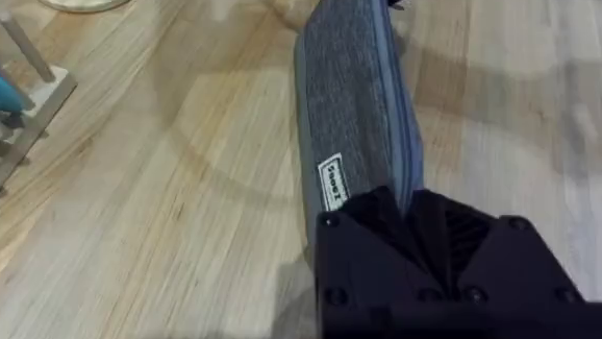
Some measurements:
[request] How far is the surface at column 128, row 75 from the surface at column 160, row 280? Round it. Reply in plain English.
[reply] The surface at column 128, row 75 and the surface at column 160, row 280 are 7 inches apart.
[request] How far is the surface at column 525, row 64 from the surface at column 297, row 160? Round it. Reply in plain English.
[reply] The surface at column 525, row 64 and the surface at column 297, row 160 are 10 inches apart.
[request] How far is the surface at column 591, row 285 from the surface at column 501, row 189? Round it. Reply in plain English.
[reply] The surface at column 591, row 285 and the surface at column 501, row 189 are 4 inches apart.
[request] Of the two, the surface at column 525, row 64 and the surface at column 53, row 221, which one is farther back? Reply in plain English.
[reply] Comparing the surface at column 525, row 64 with the surface at column 53, row 221, the object at greater depth is the surface at column 525, row 64.
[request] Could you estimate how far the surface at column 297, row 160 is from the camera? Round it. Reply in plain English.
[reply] The camera's distance to the surface at column 297, row 160 comes out to 12 inches.
